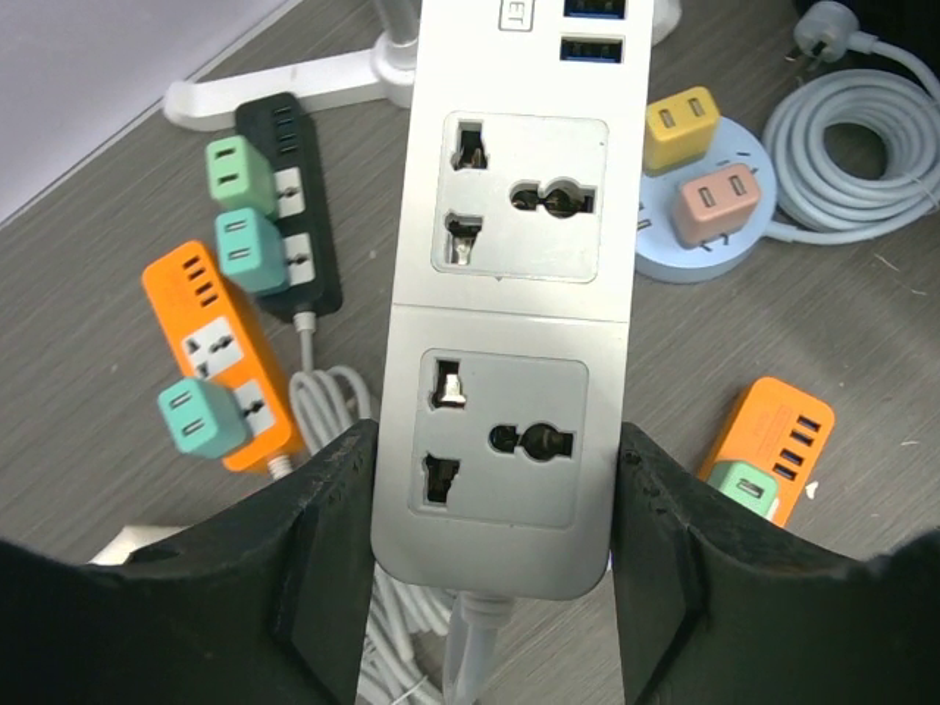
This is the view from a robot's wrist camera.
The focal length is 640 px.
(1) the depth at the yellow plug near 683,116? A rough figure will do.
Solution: I'd say 36 centimeters.
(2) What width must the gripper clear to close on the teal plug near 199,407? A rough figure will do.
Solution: 4 centimeters
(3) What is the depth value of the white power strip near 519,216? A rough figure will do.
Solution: Depth: 13 centimeters.
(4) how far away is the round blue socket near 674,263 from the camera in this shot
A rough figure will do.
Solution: Its depth is about 39 centimeters.
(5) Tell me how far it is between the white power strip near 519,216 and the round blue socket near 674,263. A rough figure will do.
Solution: I get 28 centimeters.
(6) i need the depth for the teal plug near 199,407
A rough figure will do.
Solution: Around 36 centimeters.
